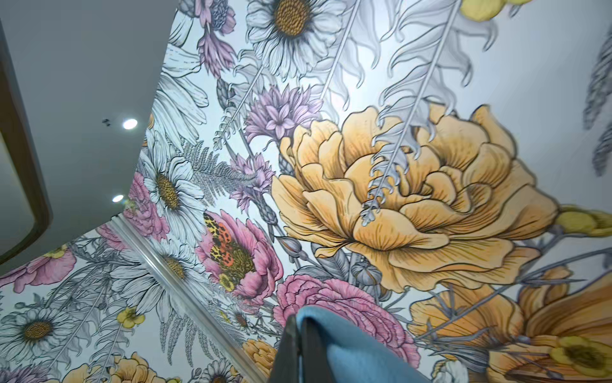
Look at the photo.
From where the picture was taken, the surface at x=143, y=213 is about 672 millimetres away.
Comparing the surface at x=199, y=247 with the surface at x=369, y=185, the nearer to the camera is the surface at x=369, y=185.
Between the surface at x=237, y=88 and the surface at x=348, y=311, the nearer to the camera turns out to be the surface at x=237, y=88.
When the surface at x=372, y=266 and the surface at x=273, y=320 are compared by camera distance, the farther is the surface at x=273, y=320.
